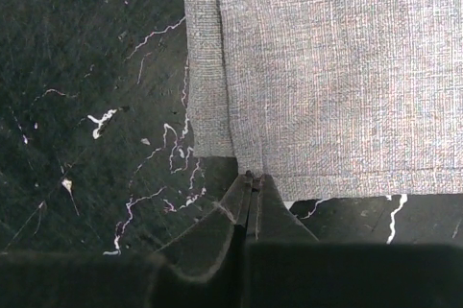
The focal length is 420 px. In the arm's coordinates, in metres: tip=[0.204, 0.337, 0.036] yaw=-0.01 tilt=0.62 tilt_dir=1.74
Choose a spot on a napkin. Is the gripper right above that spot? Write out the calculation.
Napkin: at (443, 44)
Spot straight below the gripper: (259, 167)
Gap right in the picture ≈ 0.065 m
Gap up in the picture ≈ 0.049 m
Picture right, in the arm's axes = (cos(yaw), sin(yaw)) = (cos(-0.01), sin(-0.01)) = (1.000, -0.010)
Picture up, in the arm's axes = (-sin(yaw), cos(yaw)) = (0.010, 1.000)
Move = gap right * picture right + gap up * picture up = 0.065 * (1.000, -0.010) + 0.049 * (0.010, 1.000) = (0.065, 0.048) m
New position = tip + move = (0.204, 0.337) + (0.065, 0.048) = (0.269, 0.385) m
Distance to move = sqrt(0.065^2 + 0.048^2) = 0.081 m
Lined up (within 0.02 m)? 0.081 >= 0.02, so no
